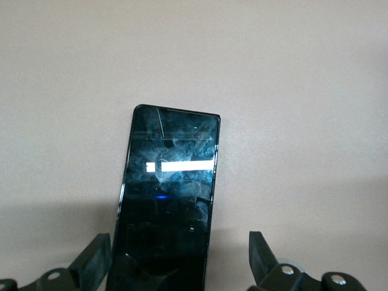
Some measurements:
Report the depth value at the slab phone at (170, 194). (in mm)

174 mm.

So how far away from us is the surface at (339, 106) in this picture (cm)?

22.2 cm.

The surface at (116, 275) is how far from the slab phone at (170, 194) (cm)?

6.5 cm.

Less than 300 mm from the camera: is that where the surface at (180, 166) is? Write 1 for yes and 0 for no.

1

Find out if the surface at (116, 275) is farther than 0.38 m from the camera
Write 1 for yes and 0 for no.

0

